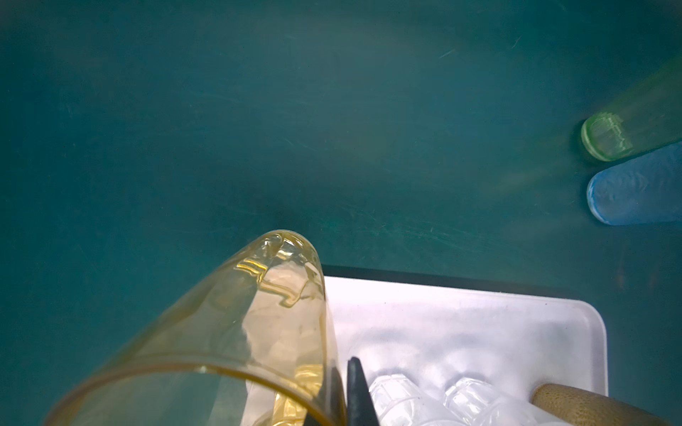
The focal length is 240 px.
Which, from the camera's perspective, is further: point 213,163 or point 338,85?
point 338,85

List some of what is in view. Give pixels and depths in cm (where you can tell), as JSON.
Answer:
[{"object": "tray", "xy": [480, 313], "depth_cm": 25.6}, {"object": "green glass", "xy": [627, 121]}]

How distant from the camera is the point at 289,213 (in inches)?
9.47

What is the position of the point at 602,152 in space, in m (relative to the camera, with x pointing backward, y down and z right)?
(-0.277, -0.090, 0.309)

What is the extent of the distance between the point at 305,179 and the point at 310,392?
0.180 metres

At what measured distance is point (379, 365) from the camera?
0.236m

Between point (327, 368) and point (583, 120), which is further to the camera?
point (583, 120)

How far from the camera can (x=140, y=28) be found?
238 mm

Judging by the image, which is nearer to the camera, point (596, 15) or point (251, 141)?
point (251, 141)

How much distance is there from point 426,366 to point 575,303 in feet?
0.626

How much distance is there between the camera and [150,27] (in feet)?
0.787

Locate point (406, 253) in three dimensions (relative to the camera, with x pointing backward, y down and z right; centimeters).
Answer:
(-25.4, 2.0, 7.4)

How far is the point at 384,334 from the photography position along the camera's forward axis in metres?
0.240

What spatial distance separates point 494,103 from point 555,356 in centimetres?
27.9

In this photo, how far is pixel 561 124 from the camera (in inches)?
11.67

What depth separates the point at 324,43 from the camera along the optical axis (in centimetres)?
26.4

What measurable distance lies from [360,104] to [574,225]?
288 millimetres

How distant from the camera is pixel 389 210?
25.5cm
